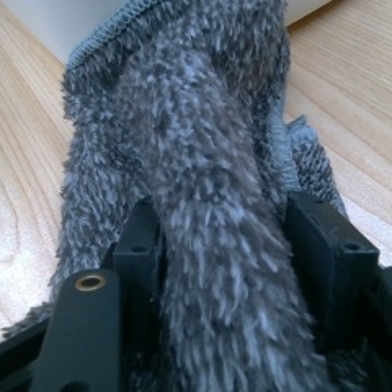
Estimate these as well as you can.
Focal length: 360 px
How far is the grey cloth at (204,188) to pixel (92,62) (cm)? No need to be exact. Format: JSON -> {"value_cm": 7}
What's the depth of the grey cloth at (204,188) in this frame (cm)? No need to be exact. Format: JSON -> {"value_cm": 7}
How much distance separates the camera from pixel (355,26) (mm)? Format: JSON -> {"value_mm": 173}
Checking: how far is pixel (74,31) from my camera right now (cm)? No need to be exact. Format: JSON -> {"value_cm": 16}
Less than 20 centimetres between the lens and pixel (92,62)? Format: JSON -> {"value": true}
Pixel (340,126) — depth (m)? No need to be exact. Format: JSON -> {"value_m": 0.14}
